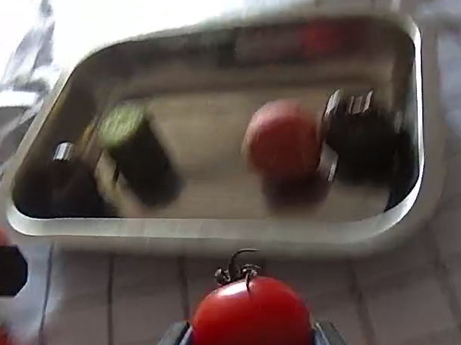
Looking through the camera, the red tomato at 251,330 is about 12.7 cm away.
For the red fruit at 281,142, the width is 4.0 cm.
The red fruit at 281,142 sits 28.6 cm from the camera.
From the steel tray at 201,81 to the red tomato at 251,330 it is 27.1 cm.
